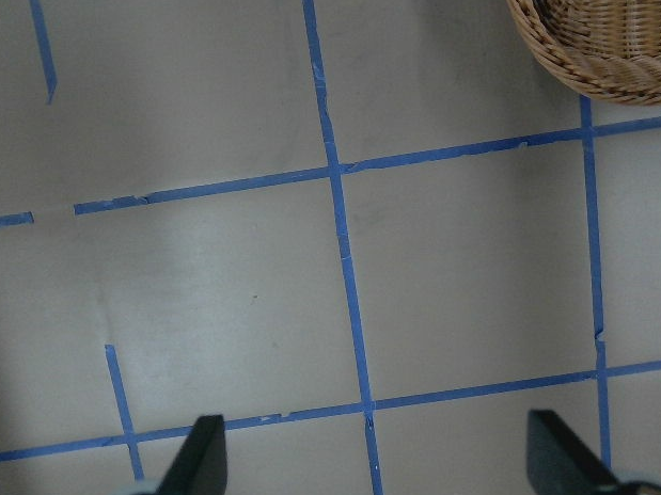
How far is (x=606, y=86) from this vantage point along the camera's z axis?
1.244 feet

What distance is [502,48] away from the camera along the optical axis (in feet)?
1.445

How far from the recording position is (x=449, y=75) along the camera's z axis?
44.5cm

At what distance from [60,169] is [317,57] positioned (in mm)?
261

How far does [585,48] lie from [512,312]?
0.810ft

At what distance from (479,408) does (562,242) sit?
0.601 feet

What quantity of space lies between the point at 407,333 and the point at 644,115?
0.976ft

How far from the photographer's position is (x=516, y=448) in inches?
19.97

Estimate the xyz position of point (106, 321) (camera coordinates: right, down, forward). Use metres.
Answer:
(-0.220, 0.073, 0.490)

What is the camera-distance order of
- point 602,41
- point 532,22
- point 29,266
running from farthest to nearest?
point 29,266
point 602,41
point 532,22

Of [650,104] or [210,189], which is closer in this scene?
[650,104]

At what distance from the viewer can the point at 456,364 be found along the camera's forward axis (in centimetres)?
49.2

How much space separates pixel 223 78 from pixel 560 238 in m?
0.347

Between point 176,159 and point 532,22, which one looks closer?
point 532,22

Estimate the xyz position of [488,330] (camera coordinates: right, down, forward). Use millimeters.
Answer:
(155, 81, 486)

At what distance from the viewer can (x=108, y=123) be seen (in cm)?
45.8

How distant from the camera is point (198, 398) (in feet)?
1.649

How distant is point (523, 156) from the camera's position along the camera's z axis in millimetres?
457

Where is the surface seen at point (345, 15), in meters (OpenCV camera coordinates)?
(0.013, -0.205, 0.438)

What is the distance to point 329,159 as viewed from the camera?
0.460m

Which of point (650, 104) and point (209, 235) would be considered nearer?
point (650, 104)

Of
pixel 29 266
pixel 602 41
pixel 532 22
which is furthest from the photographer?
pixel 29 266

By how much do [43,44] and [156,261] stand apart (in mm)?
220
